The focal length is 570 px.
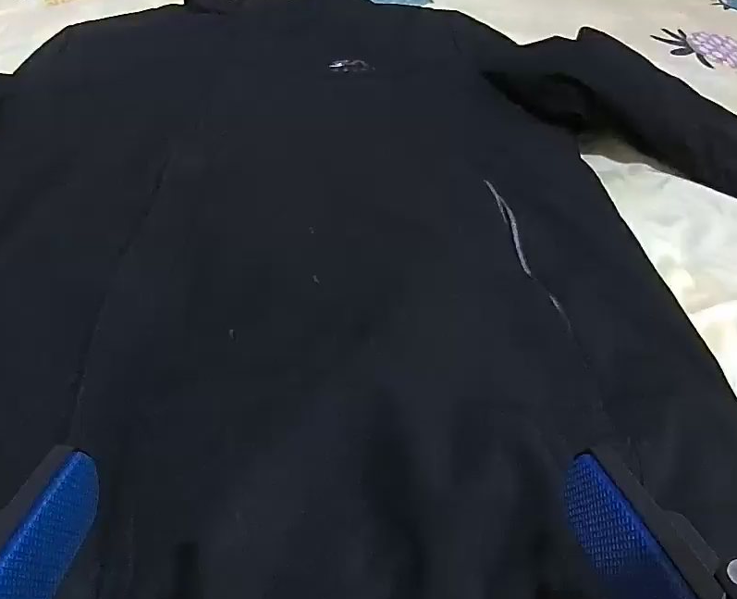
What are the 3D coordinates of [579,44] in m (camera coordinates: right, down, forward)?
(0.168, -0.197, 0.394)

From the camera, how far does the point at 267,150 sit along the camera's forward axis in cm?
33.2

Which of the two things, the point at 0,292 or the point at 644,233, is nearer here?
the point at 0,292

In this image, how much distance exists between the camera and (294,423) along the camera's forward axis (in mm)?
186

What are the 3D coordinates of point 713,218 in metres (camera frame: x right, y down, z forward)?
(0.253, -0.058, 0.360)

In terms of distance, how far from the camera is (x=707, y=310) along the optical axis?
0.30m

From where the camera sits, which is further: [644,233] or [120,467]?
[644,233]

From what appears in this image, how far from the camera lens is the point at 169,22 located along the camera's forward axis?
1.704 ft

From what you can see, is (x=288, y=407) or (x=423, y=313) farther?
(x=423, y=313)

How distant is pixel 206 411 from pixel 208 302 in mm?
56

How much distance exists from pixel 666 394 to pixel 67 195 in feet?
1.07

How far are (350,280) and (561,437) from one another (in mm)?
107

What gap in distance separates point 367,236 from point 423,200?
0.05 m

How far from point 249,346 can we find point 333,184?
0.12 metres

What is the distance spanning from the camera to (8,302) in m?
0.23

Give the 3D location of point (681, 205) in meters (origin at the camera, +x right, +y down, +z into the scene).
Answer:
(0.230, -0.068, 0.369)

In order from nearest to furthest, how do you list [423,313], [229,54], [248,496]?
1. [248,496]
2. [423,313]
3. [229,54]

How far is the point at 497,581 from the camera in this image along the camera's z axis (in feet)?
0.52

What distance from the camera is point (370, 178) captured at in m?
0.31

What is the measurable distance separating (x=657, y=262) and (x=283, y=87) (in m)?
0.30

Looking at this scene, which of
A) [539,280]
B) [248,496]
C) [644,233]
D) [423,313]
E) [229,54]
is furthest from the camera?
[229,54]

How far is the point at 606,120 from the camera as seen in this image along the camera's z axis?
38.7 centimetres

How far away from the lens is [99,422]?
0.632ft
